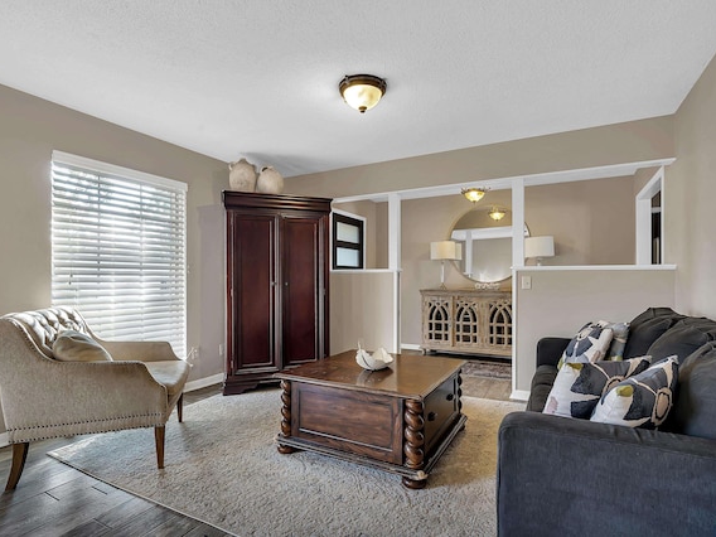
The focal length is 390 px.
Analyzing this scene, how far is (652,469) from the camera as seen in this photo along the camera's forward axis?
3.54 feet

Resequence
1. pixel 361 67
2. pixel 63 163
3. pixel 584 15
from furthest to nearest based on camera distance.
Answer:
1. pixel 63 163
2. pixel 361 67
3. pixel 584 15

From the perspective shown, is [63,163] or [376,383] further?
[63,163]

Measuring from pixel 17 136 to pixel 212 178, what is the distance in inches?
65.8

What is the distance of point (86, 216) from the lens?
3175 millimetres

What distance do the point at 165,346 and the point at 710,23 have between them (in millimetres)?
3965

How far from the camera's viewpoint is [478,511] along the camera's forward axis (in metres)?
1.82

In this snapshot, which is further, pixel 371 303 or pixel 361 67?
pixel 371 303

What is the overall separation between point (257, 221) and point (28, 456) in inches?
94.0

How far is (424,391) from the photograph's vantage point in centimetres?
205

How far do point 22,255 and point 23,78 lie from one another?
1.18 metres

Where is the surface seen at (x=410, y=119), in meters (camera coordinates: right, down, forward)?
(0.44, -1.23, 3.18)

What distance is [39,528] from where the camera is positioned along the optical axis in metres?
1.78

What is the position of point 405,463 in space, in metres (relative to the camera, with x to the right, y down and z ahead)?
(0.26, 1.04, 2.06)

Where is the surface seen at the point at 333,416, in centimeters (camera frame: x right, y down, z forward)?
(-14, 88, 229)

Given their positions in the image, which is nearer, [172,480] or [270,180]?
[172,480]

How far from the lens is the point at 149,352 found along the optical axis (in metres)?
2.98

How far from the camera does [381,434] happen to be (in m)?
2.13

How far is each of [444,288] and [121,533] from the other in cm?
458

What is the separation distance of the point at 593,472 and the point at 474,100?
98.9 inches

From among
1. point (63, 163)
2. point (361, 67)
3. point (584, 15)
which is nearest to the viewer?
point (584, 15)

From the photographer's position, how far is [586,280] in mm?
3281

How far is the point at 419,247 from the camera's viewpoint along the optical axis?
6.02 meters
